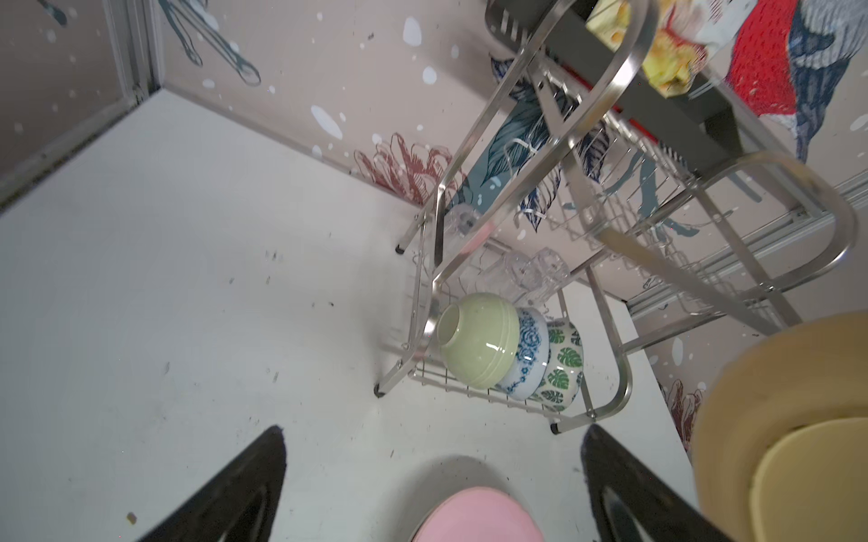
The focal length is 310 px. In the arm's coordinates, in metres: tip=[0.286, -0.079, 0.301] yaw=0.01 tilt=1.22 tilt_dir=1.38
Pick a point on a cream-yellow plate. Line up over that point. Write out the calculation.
Cream-yellow plate: at (779, 446)
Going straight down, the gripper lands at: (277, 508)
Error right in the image: about 0.174 m
Error up in the image: about 0.008 m
Image right, in the arm's axes = (cos(yaw), sin(yaw)) = (cos(0.01), sin(0.01)) = (1.000, 0.010)
Image up, in the arm's axes = (-sin(yaw), cos(yaw)) = (-0.010, 1.000)
Move = error right * image right + error up * image up = 0.174 * (1.000, 0.010) + 0.008 * (-0.010, 1.000) = (0.174, 0.010) m
Target = tip + move = (0.286, -0.079) + (0.174, 0.010) = (0.460, -0.069) m
Length of the move = sqrt(0.174^2 + 0.010^2) = 0.174 m
Lined up before moving (within 0.02 m)? 0.174 >= 0.02, so no
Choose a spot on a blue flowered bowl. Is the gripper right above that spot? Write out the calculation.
Blue flowered bowl: at (520, 382)
Going straight down, the gripper lands at: (277, 508)
Error right in the image: about 0.222 m
Error up in the image: about 0.112 m
Image right, in the arm's axes = (cos(yaw), sin(yaw)) = (cos(0.01), sin(0.01)) = (1.000, 0.010)
Image up, in the arm's axes = (-sin(yaw), cos(yaw)) = (-0.010, 1.000)
Move = error right * image right + error up * image up = 0.222 * (1.000, 0.010) + 0.112 * (-0.010, 1.000) = (0.221, 0.114) m
Target = tip + move = (0.286, -0.079) + (0.221, 0.114) = (0.507, 0.035) m
Length of the move = sqrt(0.221^2 + 0.114^2) = 0.249 m
Lined up (within 0.02 m)? 0.249 >= 0.02, so no
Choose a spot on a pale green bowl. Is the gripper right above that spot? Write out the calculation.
Pale green bowl: at (477, 324)
Going straight down, the gripper lands at: (277, 508)
Error right in the image: about 0.148 m
Error up in the image: about 0.155 m
Image right, in the arm's axes = (cos(yaw), sin(yaw)) = (cos(0.01), sin(0.01)) = (1.000, 0.010)
Image up, in the arm's axes = (-sin(yaw), cos(yaw)) = (-0.010, 1.000)
Move = error right * image right + error up * image up = 0.148 * (1.000, 0.010) + 0.155 * (-0.010, 1.000) = (0.146, 0.156) m
Target = tip + move = (0.286, -0.079) + (0.146, 0.156) = (0.432, 0.077) m
Length of the move = sqrt(0.146^2 + 0.156^2) = 0.214 m
Lined up (within 0.02 m)? 0.214 >= 0.02, so no
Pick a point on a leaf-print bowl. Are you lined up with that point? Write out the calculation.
Leaf-print bowl: at (556, 392)
Going straight down, the gripper lands at: (277, 508)
Error right in the image: about 0.282 m
Error up in the image: about 0.111 m
Image right, in the arm's axes = (cos(yaw), sin(yaw)) = (cos(0.01), sin(0.01)) = (1.000, 0.010)
Image up, in the arm's axes = (-sin(yaw), cos(yaw)) = (-0.010, 1.000)
Move = error right * image right + error up * image up = 0.282 * (1.000, 0.010) + 0.111 * (-0.010, 1.000) = (0.281, 0.114) m
Target = tip + move = (0.286, -0.079) + (0.281, 0.114) = (0.567, 0.035) m
Length of the move = sqrt(0.281^2 + 0.114^2) = 0.303 m
Lined up (within 0.02 m)? 0.303 >= 0.02, so no
